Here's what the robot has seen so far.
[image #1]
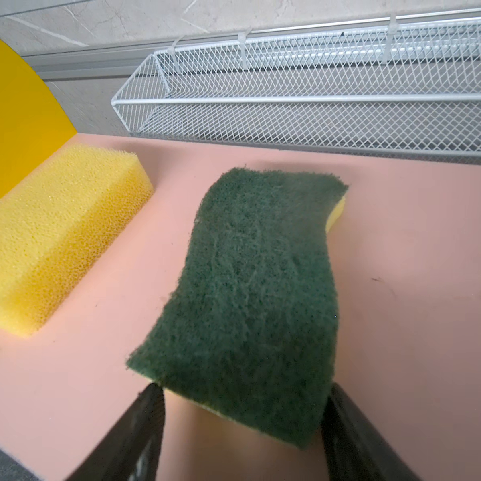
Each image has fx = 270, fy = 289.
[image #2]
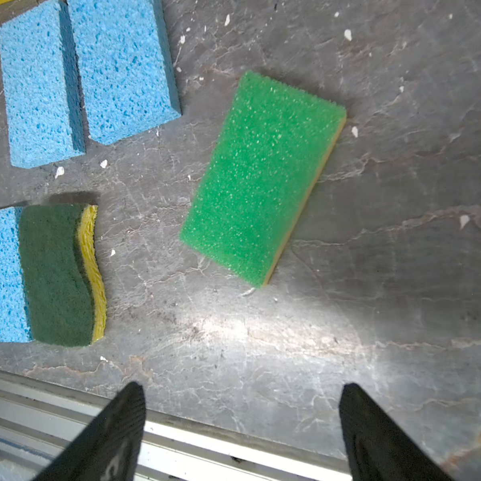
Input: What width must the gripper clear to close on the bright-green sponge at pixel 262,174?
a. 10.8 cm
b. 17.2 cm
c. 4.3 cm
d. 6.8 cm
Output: d
